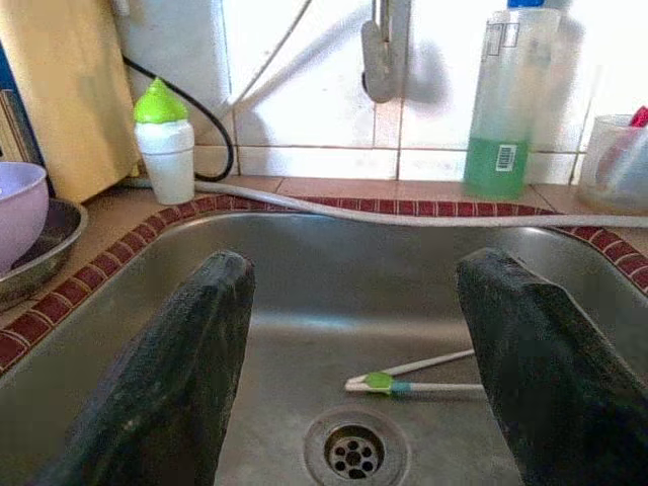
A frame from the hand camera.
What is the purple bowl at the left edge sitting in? A round metal dish
Which one is less deep in the scene, the point at (428, 392) or the point at (264, 131)? The point at (428, 392)
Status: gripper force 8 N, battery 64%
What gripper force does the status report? 8 N
Please tell me the depth of the point at (156, 125) as seen from the camera. Give it in centimeters. 37.4cm
What's the distance from my viewpoint to the point at (127, 286) in centimeters? 33.3cm
Next, the distance between the green-and-white chopsticks seen at (379, 381) and the point at (315, 342). Give it in centimeters. 8.3cm
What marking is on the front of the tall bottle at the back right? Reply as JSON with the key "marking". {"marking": "barcode"}
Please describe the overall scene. Two dark gripper fingers reach over a metal sink with a round drain, where a pair of joined white sticks is lying. The sink has a dark red tiled border, and a pale hose runs along its back edge. Bottles, a bowl and other containers stand around it in front of a white tiled wall.
